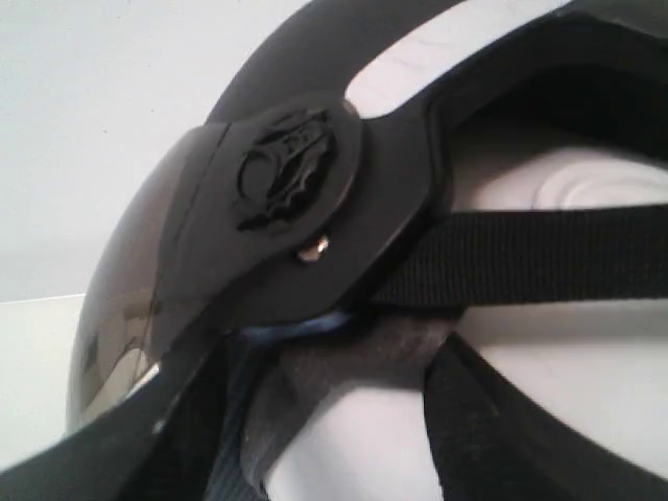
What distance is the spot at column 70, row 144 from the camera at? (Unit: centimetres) 52.7 centimetres
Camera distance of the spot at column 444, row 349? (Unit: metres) 0.106 metres
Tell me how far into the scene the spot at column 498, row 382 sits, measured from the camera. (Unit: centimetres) 9.3 centimetres
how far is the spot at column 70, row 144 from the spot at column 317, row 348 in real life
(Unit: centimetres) 50.6 centimetres
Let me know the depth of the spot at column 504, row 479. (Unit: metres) 0.074 metres
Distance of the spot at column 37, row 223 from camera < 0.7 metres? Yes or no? yes
